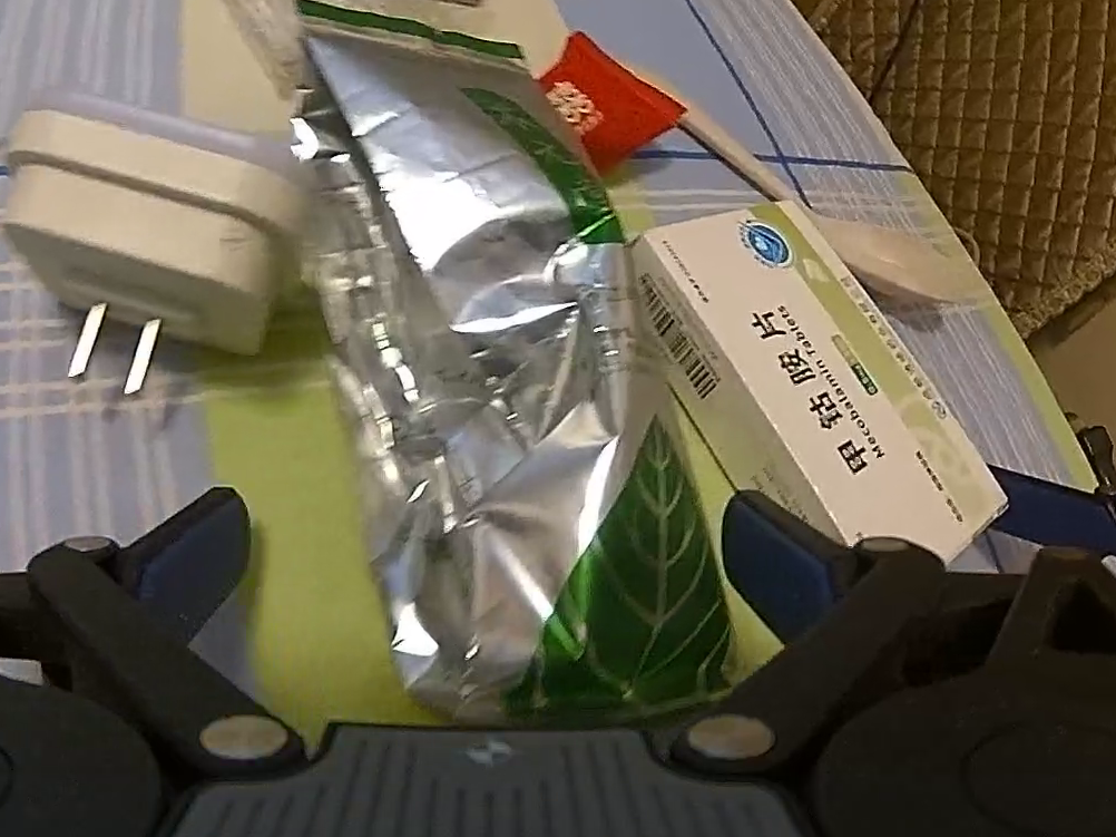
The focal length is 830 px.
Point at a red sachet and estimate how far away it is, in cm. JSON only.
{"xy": [613, 109], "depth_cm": 25.5}
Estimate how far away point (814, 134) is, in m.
0.330
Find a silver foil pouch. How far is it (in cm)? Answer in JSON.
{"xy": [538, 536], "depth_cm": 14.6}
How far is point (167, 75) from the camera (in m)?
0.234
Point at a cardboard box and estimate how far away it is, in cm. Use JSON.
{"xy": [816, 411], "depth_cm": 20.3}
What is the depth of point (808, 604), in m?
0.106
